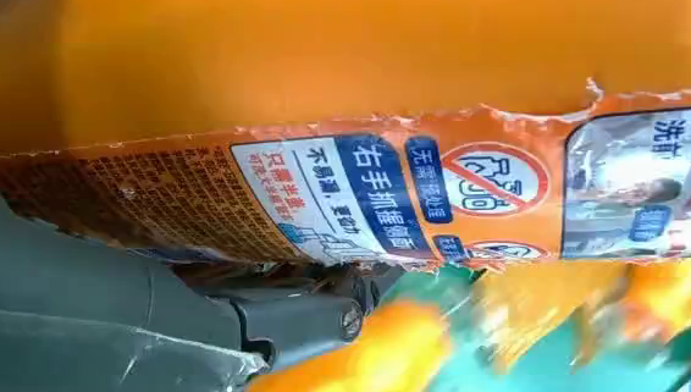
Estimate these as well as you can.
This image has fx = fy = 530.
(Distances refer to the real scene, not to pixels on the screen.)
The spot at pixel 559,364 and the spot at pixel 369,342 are 30 centimetres apart.
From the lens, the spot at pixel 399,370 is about 30 centimetres away.
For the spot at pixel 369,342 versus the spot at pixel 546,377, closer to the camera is the spot at pixel 369,342.
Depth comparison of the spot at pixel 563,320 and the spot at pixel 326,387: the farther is the spot at pixel 563,320.
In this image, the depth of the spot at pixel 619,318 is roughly 47 centimetres.
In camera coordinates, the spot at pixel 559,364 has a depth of 52 centimetres.
